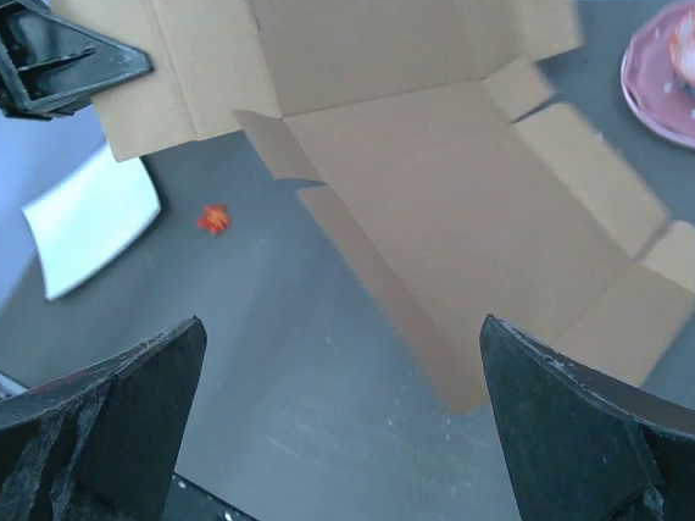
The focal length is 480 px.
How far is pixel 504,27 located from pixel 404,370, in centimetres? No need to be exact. 38
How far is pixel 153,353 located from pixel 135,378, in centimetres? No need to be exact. 1
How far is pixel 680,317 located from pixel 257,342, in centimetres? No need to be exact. 42
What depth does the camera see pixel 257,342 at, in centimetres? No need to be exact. 55
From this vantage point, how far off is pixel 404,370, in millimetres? 480
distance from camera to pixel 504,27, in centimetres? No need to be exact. 51
